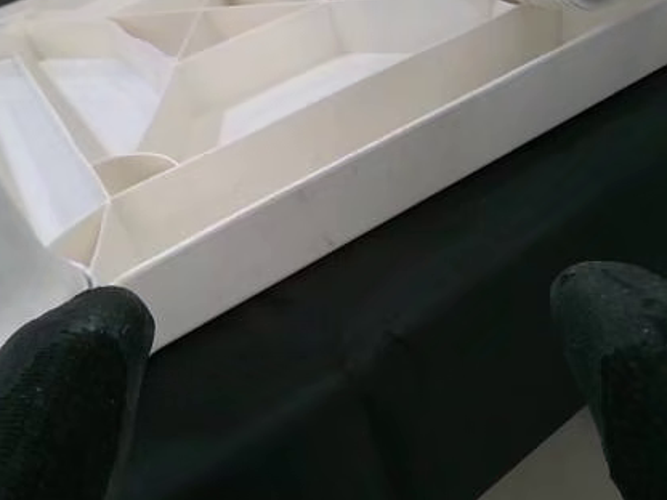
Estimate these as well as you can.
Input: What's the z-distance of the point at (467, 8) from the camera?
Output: 33.2 cm
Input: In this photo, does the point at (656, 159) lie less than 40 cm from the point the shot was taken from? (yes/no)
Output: Yes
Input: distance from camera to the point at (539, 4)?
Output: 30.1 cm
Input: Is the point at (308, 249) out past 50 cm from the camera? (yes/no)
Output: No
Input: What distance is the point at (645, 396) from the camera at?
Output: 7.7 cm
